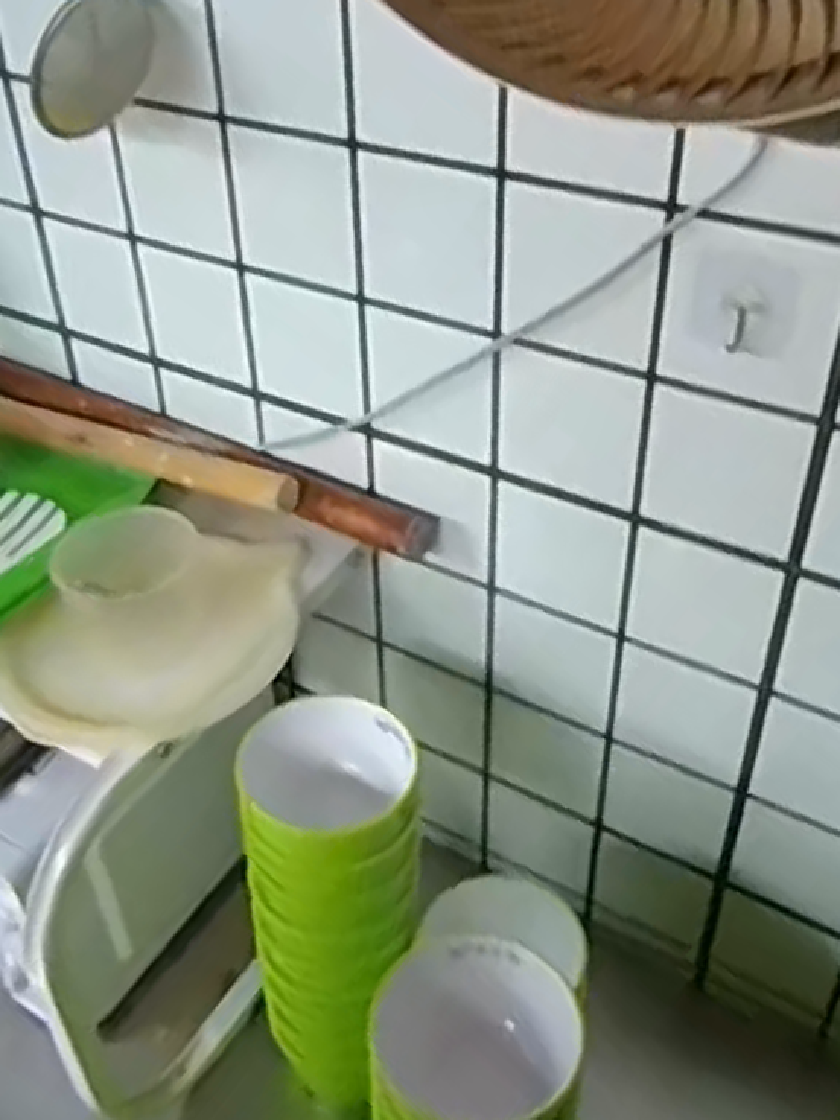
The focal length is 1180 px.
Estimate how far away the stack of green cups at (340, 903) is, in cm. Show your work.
Opposite edges: (324, 696), (340, 1110)
Actual size ≈ 28.0 cm
Size in pixels = sqrt((340 - 324)^2 + (1110 - 696)^2) = 414 px
Depth = focal length * actual size / size in pixels = 1180 * 28.0 / 414 = 79.8 cm
